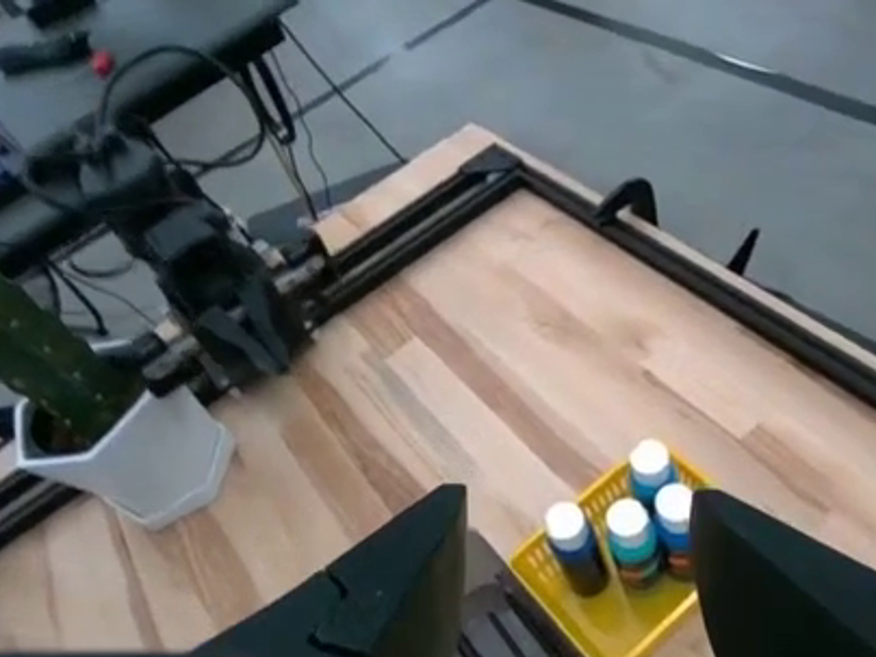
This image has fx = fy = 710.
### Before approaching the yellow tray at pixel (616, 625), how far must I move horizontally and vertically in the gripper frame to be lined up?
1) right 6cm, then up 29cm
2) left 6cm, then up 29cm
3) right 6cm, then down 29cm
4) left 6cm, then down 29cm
3

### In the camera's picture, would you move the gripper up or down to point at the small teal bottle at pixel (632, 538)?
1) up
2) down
2

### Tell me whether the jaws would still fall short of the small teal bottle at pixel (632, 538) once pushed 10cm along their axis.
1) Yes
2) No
1

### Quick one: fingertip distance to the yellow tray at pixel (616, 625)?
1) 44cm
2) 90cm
1

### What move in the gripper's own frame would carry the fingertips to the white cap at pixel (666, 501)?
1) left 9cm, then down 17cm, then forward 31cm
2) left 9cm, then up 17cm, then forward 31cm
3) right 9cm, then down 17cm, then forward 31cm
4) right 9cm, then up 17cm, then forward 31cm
3

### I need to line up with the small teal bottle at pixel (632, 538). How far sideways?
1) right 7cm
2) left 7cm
1

